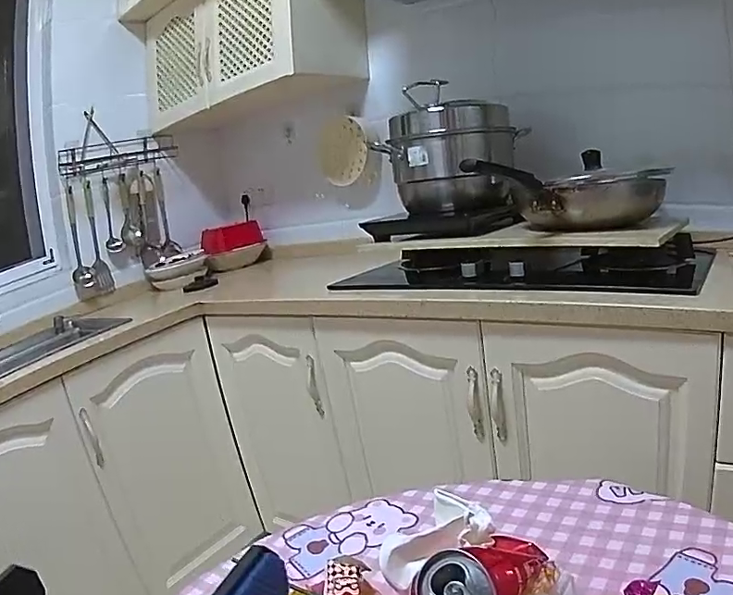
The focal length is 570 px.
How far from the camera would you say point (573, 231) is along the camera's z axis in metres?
1.007

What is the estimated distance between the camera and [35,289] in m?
1.631

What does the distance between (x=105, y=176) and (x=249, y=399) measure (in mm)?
971

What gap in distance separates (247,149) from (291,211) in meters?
0.322

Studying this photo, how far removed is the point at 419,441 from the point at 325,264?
0.729 meters

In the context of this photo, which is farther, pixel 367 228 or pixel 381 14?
pixel 381 14

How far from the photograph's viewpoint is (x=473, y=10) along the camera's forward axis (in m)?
1.408

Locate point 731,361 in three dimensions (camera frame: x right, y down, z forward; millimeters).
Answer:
(522, 81, 702)

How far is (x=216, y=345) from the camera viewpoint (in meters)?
1.471

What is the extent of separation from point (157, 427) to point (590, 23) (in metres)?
1.443

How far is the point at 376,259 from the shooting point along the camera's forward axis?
5.165 ft

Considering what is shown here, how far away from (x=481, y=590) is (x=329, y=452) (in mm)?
1025

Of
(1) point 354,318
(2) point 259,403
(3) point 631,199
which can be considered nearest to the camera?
(3) point 631,199

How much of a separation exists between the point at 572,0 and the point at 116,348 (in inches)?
53.91

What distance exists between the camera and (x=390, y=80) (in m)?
1.617

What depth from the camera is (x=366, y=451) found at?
3.980ft

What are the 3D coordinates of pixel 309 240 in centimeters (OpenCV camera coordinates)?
(-19.9, -19.7, 195.7)

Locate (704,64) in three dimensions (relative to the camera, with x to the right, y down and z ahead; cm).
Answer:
(72.3, -57.2, 107.0)

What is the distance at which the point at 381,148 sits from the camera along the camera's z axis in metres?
1.303

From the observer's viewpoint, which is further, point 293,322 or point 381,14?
point 381,14

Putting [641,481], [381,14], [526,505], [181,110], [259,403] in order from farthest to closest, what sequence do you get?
[181,110] → [381,14] → [259,403] → [641,481] → [526,505]

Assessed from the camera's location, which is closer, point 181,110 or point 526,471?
point 526,471

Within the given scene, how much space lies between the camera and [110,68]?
1768 millimetres
